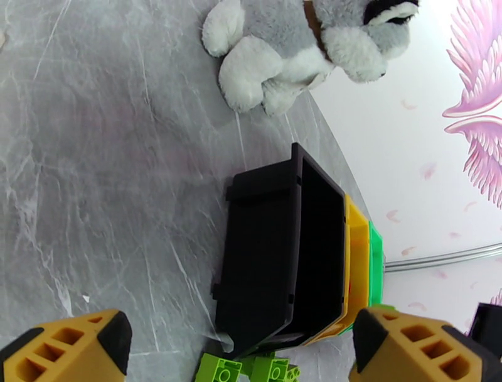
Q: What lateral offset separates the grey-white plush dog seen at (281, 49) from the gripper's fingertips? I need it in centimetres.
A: 3.6 right
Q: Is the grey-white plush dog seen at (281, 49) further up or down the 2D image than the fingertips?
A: up
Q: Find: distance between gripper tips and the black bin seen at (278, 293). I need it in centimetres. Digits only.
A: 8.9
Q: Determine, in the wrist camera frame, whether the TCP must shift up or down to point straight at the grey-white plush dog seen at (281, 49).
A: up
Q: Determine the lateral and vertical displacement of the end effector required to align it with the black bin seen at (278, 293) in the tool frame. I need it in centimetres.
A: 2.3 right, then 5.6 down
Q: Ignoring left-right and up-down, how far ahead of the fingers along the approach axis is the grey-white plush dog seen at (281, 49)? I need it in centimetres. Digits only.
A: 20.4
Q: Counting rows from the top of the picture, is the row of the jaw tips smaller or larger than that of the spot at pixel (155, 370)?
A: smaller
